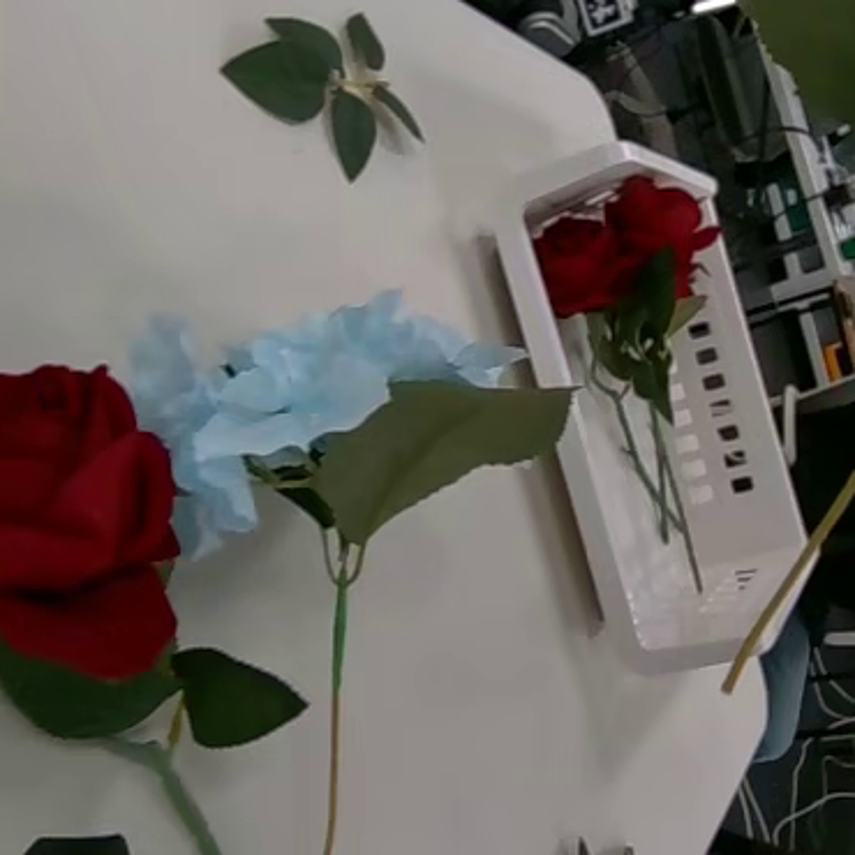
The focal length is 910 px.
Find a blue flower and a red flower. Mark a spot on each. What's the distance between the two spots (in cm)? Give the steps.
Blue flower: pixel (167, 391), depth ≈ 31.0 cm
Red flower: pixel (82, 514), depth ≈ 25.5 cm
Offset in the image plane ≈ 3.6 cm
Depth offset = 31.0 - 25.5 = 5.5 cm
Distance = √(offset in the image plane² + depth offset²) = √(3.6² + 5.5²) = 6.6 cm
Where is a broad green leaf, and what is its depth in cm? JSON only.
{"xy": [421, 442], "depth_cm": 29.9}
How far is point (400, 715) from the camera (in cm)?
45.4
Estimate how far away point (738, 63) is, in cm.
317.2
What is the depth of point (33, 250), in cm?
33.5
